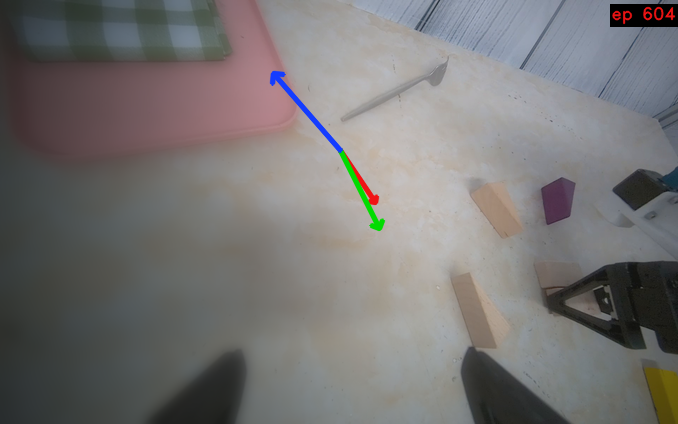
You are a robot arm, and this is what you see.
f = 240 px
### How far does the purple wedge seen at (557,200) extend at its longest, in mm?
54 mm

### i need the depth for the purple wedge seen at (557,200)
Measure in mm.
319 mm

